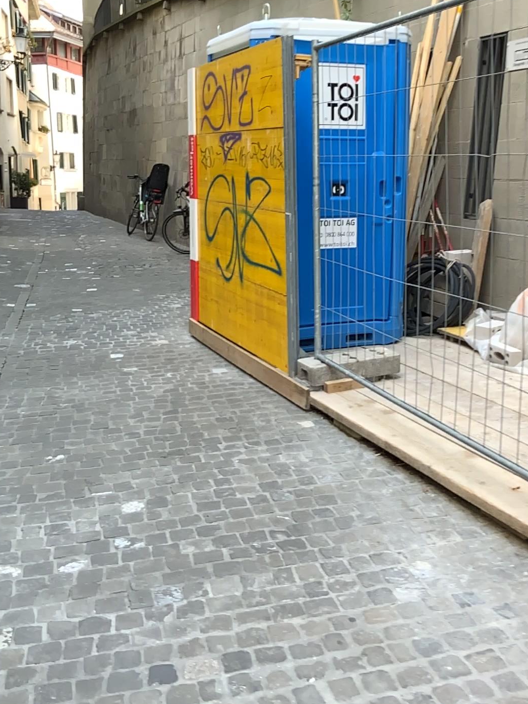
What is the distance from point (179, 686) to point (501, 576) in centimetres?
119

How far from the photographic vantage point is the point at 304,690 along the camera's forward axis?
90.3 inches

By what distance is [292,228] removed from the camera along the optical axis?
470 cm

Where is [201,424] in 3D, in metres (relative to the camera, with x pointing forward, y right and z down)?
(4.47, -0.34, 0.40)

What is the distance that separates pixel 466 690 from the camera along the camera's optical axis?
226 cm

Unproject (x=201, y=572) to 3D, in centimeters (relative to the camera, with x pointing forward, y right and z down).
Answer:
(294, -22, 79)

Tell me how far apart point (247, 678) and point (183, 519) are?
1079mm

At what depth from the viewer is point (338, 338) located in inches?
193

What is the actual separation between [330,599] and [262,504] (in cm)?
80

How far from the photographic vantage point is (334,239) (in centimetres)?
477

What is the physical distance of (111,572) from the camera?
2959 millimetres

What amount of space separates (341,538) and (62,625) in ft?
3.57

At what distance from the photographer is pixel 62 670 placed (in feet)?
7.95

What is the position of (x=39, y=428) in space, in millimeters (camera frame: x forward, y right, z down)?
(4446, -1211, 412)

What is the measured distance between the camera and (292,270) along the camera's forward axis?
475 cm

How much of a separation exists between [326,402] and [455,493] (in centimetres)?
120

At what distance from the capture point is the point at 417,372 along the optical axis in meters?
4.88
